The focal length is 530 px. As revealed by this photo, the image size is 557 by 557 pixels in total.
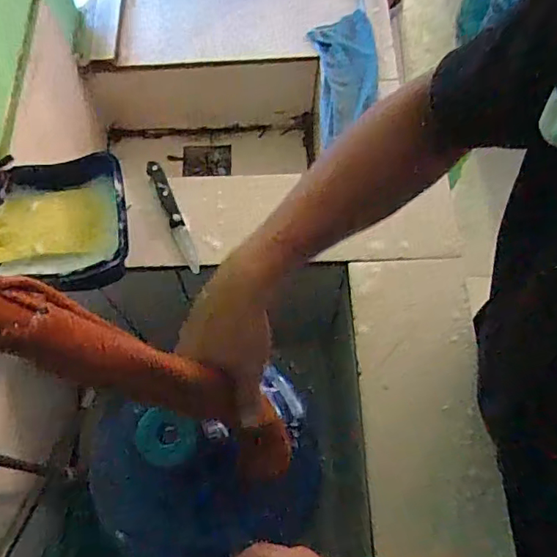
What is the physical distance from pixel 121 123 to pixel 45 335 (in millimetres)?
1015

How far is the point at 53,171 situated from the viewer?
2.072ft

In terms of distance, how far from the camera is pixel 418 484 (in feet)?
1.837

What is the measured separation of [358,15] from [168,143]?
0.477 metres

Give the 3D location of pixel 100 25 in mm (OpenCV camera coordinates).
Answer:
(-376, -533, 1126)

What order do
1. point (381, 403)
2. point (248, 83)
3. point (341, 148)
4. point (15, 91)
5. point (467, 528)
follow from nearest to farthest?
1. point (341, 148)
2. point (467, 528)
3. point (381, 403)
4. point (15, 91)
5. point (248, 83)

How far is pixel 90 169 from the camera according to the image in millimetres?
640

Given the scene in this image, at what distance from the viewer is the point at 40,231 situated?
0.625 m

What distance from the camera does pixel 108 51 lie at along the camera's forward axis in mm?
1145

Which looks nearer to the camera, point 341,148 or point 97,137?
point 341,148

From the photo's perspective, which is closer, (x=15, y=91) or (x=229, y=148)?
(x=15, y=91)

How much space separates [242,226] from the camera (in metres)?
0.701

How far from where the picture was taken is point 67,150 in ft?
3.822

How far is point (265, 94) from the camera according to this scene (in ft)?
3.769

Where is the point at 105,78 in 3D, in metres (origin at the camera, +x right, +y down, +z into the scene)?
(-0.346, -0.401, 1.065)

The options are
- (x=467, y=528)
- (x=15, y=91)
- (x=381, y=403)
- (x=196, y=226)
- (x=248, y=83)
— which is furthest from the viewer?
(x=248, y=83)

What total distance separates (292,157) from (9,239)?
0.781 metres

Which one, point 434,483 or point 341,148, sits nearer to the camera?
point 341,148

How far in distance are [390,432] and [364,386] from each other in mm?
58

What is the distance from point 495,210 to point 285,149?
0.678 meters

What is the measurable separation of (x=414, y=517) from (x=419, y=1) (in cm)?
209.8

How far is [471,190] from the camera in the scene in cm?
68.6

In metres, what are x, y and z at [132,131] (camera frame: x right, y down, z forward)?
(-0.333, -0.334, 1.207)
